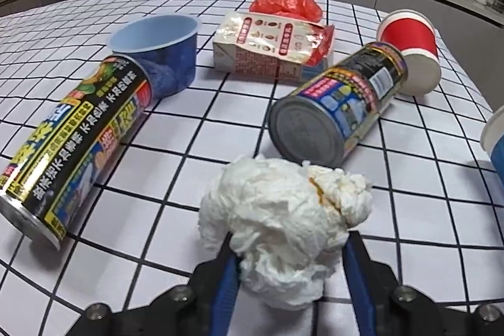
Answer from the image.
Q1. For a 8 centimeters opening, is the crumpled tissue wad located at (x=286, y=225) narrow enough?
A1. Yes.

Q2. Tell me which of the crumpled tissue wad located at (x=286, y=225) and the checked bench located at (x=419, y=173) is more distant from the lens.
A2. checked bench

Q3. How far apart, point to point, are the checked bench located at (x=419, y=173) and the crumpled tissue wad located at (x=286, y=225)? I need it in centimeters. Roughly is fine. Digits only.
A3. 14

